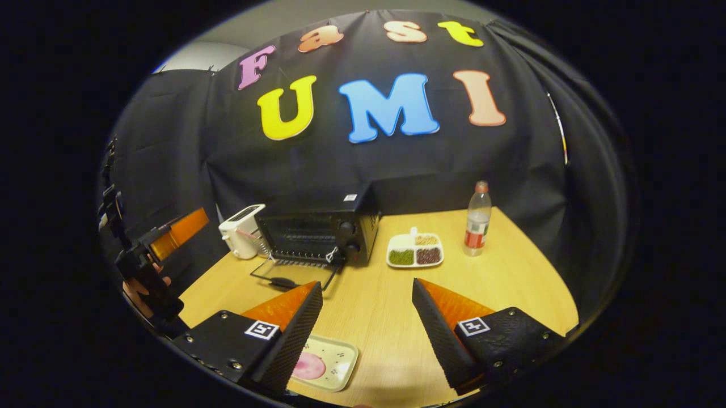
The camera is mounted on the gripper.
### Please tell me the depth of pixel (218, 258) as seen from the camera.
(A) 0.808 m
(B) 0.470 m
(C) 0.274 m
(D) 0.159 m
A

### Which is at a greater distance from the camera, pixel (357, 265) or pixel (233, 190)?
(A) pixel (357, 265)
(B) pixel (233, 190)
B

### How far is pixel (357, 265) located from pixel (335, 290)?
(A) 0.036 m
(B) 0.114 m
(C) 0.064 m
B

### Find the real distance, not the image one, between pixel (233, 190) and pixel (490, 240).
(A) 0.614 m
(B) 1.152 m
B

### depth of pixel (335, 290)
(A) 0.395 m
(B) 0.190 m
A

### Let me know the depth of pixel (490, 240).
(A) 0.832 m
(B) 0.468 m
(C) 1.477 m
B

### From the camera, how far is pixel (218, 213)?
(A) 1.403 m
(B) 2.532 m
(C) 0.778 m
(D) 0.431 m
C

